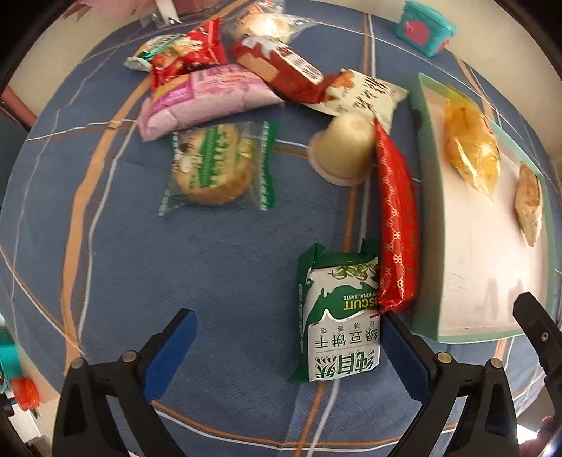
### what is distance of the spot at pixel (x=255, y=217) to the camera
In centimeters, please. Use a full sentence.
The spot at pixel (x=255, y=217) has a depth from the camera of 13.1 centimeters.

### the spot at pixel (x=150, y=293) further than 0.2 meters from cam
no

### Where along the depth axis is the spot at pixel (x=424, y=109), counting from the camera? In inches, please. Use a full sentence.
From where the picture was taken, the spot at pixel (x=424, y=109) is about 4.9 inches away.

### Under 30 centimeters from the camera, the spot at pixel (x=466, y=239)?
yes

